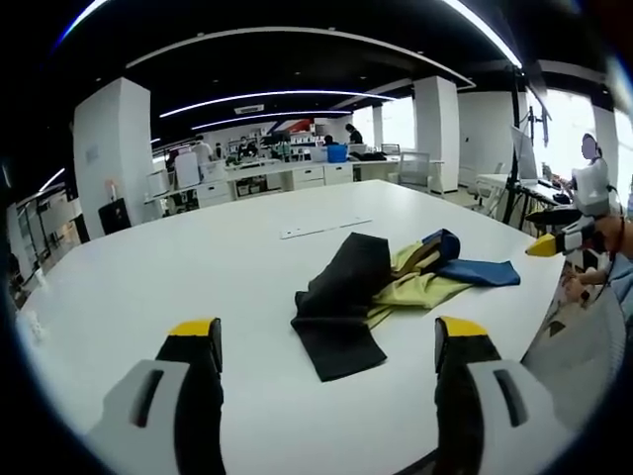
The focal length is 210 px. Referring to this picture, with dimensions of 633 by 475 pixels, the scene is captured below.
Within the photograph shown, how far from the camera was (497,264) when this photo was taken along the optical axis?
1.190ft

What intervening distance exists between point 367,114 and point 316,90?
2.360 metres

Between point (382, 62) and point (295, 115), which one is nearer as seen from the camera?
point (382, 62)

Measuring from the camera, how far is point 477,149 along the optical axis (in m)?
3.748

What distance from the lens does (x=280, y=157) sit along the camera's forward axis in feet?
16.932

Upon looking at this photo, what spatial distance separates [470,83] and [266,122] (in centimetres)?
580.4

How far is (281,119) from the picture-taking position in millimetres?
5758

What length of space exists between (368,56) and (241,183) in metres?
3.672

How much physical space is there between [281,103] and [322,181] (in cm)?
445.6

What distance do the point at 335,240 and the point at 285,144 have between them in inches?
206.90

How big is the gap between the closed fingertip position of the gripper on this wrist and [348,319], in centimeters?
16.6

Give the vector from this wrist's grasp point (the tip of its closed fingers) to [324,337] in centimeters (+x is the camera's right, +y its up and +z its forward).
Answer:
(0.1, -9.2, 13.9)

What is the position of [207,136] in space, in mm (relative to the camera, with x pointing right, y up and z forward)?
(-3611, 2984, 5121)

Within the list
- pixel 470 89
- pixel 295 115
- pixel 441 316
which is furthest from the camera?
pixel 295 115

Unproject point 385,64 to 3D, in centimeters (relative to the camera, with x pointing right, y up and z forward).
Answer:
(115.1, 328.9, 295.9)

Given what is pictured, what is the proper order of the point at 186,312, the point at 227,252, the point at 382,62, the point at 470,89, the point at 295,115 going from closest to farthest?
the point at 186,312, the point at 227,252, the point at 382,62, the point at 470,89, the point at 295,115

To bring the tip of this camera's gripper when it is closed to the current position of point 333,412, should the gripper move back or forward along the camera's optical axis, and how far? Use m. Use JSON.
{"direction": "forward", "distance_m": 0.040}

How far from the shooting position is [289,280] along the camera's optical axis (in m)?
0.398

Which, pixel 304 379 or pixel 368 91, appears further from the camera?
pixel 368 91

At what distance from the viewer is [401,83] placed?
4.065 meters

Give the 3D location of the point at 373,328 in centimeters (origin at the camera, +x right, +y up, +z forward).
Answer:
(6.8, -13.5, 27.6)

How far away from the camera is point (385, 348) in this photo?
240 mm

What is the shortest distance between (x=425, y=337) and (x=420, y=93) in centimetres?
511.1

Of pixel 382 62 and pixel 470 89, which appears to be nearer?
pixel 382 62

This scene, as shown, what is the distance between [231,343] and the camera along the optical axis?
0.254m

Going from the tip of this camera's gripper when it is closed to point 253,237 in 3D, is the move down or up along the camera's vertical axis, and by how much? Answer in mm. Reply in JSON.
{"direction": "up", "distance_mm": 42}

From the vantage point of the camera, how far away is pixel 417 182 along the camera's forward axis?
2.675 meters
